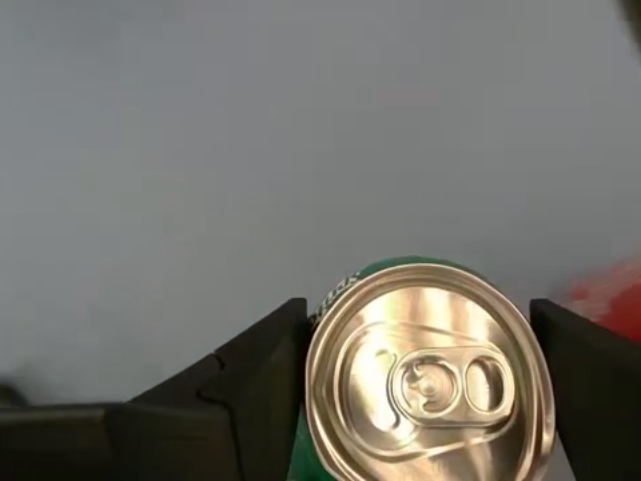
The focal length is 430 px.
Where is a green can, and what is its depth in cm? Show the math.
Position in the image: (425, 381)
Edge pixels: (303, 369), (546, 369)
Apparent size = 546 − 303 = 243 px
Actual size ≈ 5.3 cm
Depth = focal length × actual size ÷ apparent size = 430 × 5.3 ÷ 243 = 9.4 cm
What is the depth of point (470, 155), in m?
0.25
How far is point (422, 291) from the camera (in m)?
0.10
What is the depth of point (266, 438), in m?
0.07
